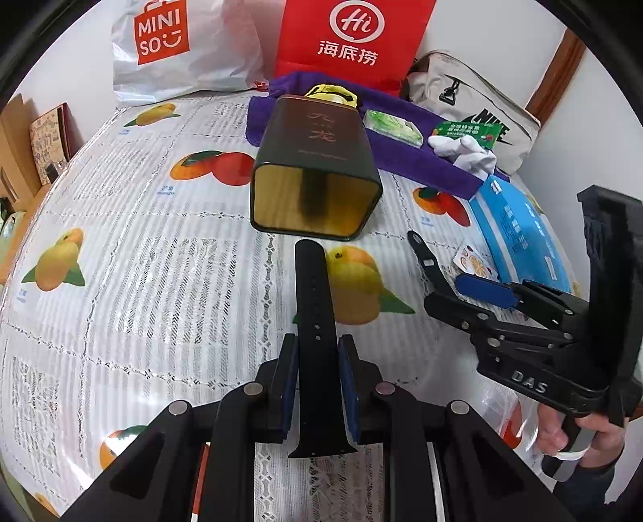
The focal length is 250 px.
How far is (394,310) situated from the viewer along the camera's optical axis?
0.547 ft

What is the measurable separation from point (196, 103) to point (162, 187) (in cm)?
19.1

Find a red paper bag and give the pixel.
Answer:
(354, 36)

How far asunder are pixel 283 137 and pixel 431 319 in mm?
164

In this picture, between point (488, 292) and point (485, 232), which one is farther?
point (485, 232)

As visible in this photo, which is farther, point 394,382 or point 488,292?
point 488,292

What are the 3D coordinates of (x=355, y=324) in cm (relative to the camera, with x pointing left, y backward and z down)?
(-2.4, -15.5, 2.9)

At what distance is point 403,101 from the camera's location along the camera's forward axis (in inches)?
13.03

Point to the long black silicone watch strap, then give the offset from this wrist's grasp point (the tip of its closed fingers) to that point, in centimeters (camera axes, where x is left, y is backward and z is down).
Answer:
(316, 304), offset (0.1, -0.6, -2.1)

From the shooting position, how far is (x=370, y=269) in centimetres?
18.0

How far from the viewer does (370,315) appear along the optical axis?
0.161 metres

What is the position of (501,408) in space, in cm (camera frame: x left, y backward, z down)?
(-15.6, -14.4, 10.9)

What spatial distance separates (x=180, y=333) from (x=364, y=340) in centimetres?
11.2

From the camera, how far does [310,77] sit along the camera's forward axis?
29.9 centimetres

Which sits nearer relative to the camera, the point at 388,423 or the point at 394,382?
the point at 388,423

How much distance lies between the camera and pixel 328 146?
0.141m

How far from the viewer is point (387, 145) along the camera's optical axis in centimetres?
22.3

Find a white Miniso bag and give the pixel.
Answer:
[176,43]

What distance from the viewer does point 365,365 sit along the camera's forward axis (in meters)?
0.095

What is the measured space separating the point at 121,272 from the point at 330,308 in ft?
0.480
